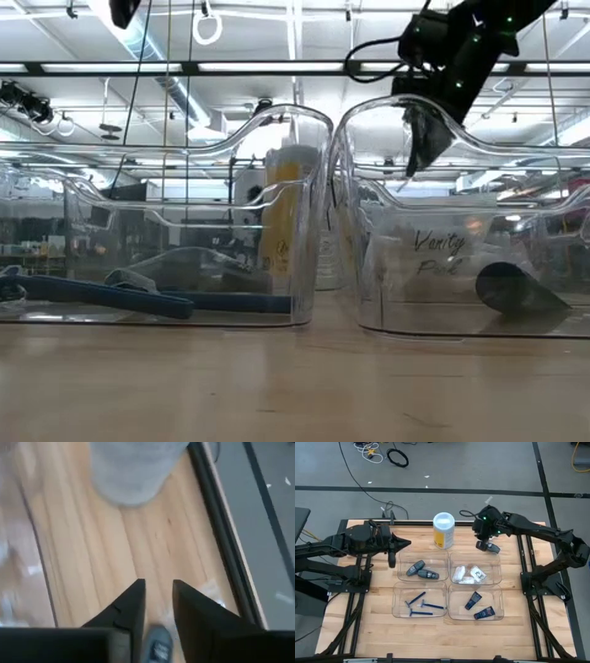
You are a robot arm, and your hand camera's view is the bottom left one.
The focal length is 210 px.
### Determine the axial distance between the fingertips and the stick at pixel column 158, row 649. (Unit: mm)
roughly 90 millimetres

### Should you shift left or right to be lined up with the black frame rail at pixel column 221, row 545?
right

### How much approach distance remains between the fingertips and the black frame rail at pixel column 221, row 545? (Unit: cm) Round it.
roughly 19 centimetres

